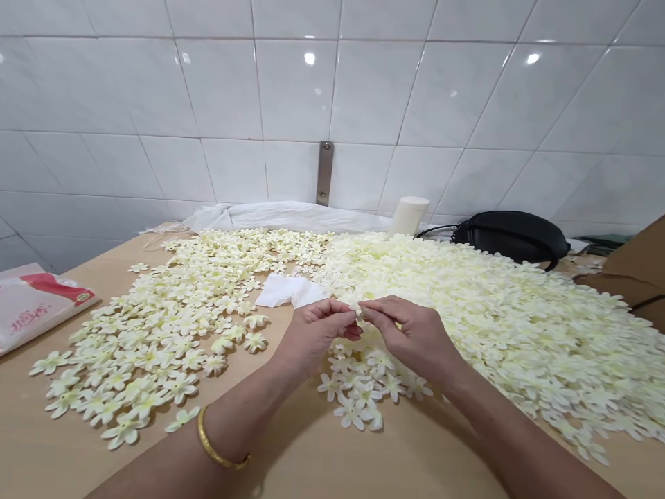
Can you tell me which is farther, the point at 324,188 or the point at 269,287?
the point at 324,188

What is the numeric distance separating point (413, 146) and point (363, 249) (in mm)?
323

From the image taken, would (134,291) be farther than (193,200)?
No

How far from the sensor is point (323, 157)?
0.51 meters

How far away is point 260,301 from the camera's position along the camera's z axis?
35.9 centimetres

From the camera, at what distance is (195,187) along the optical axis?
56.9 cm

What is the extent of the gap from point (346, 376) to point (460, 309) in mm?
211

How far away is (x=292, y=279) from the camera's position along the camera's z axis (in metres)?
0.40

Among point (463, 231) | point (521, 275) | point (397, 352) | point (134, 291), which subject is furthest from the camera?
point (463, 231)

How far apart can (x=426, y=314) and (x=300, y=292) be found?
22.3 centimetres

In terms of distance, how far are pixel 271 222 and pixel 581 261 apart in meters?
0.82

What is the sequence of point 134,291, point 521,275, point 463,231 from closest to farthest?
point 134,291 → point 521,275 → point 463,231

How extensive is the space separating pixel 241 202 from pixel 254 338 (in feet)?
1.56

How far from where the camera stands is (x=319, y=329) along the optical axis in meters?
0.21

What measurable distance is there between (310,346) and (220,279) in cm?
22.9

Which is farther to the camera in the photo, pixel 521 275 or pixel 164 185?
pixel 164 185

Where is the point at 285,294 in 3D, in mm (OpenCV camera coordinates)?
(-84, 104, 376)

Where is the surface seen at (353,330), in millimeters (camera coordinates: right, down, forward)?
(23, 126, 258)

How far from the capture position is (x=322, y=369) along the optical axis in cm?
27.3

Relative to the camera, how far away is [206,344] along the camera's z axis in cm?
28.1

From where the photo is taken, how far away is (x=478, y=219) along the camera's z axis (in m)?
0.55

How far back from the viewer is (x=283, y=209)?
21.80 inches

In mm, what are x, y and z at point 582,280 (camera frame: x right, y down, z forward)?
(505, 83, 486)
